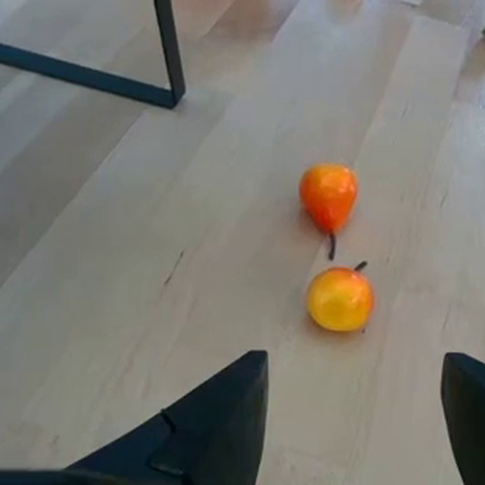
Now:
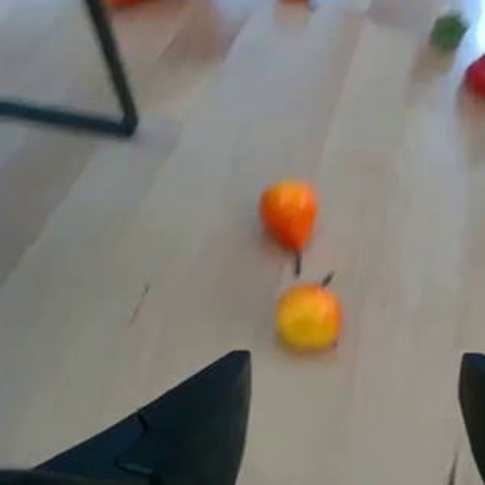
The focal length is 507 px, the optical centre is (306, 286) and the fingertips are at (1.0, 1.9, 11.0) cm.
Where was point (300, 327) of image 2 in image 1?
[331, 310]
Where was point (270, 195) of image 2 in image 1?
[311, 177]
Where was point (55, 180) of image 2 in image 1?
[98, 142]
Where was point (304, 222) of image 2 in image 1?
[343, 206]
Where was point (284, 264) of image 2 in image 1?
[319, 246]
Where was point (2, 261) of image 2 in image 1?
[40, 217]
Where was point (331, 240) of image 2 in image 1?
[367, 227]
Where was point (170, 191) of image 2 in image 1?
[211, 163]
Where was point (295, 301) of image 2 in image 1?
[328, 284]
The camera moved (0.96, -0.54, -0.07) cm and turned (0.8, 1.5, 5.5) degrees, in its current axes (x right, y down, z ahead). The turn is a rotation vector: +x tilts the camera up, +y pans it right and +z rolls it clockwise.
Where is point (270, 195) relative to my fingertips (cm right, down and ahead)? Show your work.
Match in image 1: (311, 177)
Lens distortion: small
With the camera's turn undone = (311, 177) rotated by (-0.8, -1.5, -5.5) degrees = (288, 185)
Disparity in x = 288 − 270 = 18 px
Pixels from centre = 288 − 306 = -18 px
Depth = (focal length × move right − pixels from centre × move ahead) / disparity = (507 × 0.96 − (-18) × (-0.07)) / 18 = (486.72 − 1.26) / 18 = 485.46 / 18 = 27.0 cm
Right of the camera = (x − centre x) × depth / focal length = (270 − 306) × 27.0 / 507 = -1.9 cm
Down from the camera = (y − centre y) × depth / focal length = (195 − 286) × 27.0 / 507 = -4.8 cm
Offset = (right, down, depth) − fingertips = (-1.9, -4.8, 27.0) − (1.0, 1.9, 11.0) = (-2.9, -6.7, 16.0) cm
Is that point where the fingertips would close? no
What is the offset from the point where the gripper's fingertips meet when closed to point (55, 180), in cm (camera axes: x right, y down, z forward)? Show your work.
Match in image 1: (98, 142)
Lens distortion: small
With the camera's turn undone = (98, 142) rotated by (-0.8, -1.5, -5.5) degrees = (70, 169)
Disparity in x = 70 − 55 = 15 px
Pixels from centre = 70 − 306 = -236 px
Depth = (focal length × move right − pixels from centre × move ahead) / disparity = (507 × 0.96 − (-236) × (-0.07)) / 15 = (486.72 − 16.52) / 15 = 470.2 / 15 = 31.3 cm
Right of the camera ≈ -15.7 cm
Down from the camera ≈ -6.6 cm
Offset = (right, down, depth) − fingertips = (-15.7, -6.6, 31.3) − (1.0, 1.9, 11.0) = (-16.7, -8.5, 20.3) cm
Is that point where the fingertips would close? no
